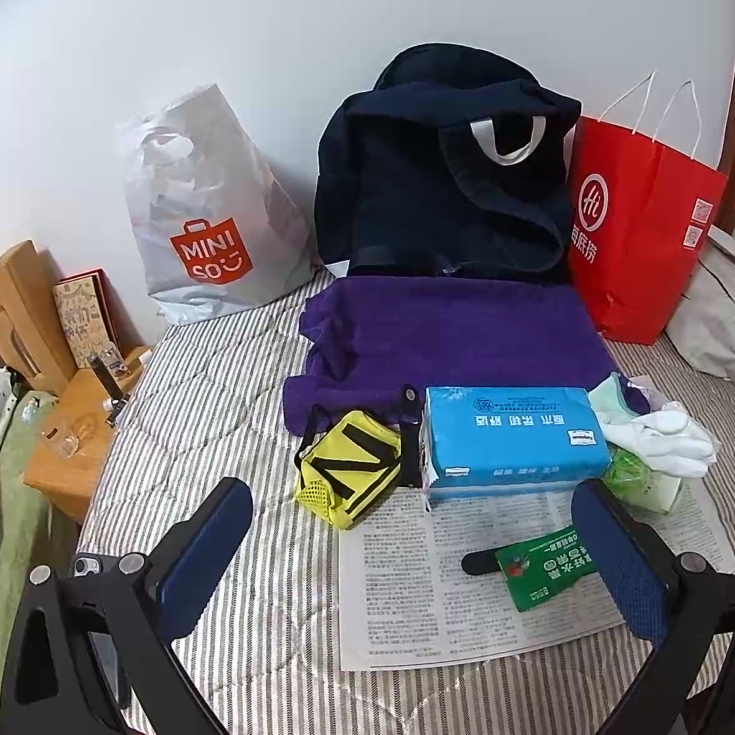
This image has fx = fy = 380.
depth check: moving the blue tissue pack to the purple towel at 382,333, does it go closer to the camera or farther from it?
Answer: farther
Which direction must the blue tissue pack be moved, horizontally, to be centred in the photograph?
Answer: left
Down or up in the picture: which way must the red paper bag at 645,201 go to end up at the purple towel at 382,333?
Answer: down
